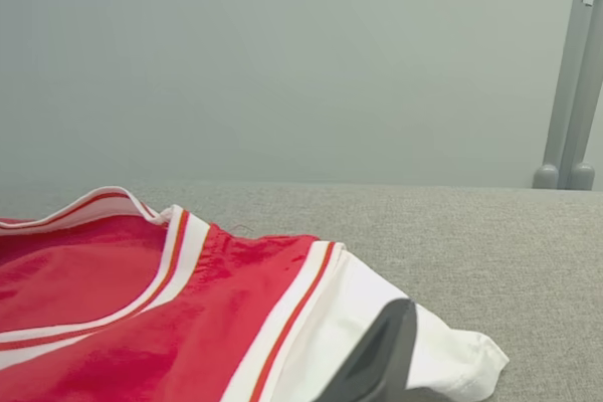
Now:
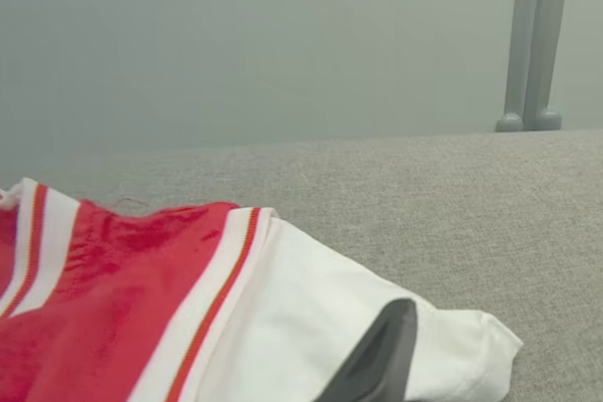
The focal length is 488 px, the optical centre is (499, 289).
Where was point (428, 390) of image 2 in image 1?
[433, 381]
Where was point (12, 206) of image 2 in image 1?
[162, 223]
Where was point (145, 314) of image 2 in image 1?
[252, 309]
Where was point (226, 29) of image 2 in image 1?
[311, 77]
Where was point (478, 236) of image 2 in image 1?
[492, 277]
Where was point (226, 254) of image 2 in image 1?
[307, 273]
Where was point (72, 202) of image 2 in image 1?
[204, 225]
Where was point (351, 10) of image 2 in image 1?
[417, 68]
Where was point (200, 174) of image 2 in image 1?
[287, 206]
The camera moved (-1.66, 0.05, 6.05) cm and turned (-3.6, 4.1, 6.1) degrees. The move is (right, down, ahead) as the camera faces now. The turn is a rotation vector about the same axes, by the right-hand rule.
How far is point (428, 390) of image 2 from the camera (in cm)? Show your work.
Same point in image 1: (433, 381)
Lens distortion: small
Corrected for the turn = (433, 381) rotated by (3.6, -4.1, -6.1) degrees = (407, 359)
Shift in y = 359 - 390 = -31 px
Pixels from centre = 359 - 289 = 70 px
Depth = (focal length * move down - pixels from centre * move ahead) / shift = (488 * 0.05 - 70 * 6.05) / (-31) = (24.4 - 423.5) / (-31) = -399.1 / (-31) = 12.9 cm
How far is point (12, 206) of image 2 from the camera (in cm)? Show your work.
Same point in image 1: (162, 223)
Lens distortion: too large to triangulate
Depth: about 16.6 cm
